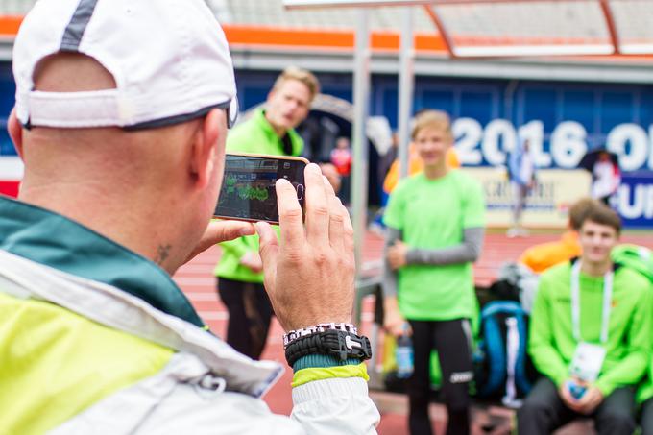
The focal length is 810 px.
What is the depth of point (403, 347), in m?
4.516
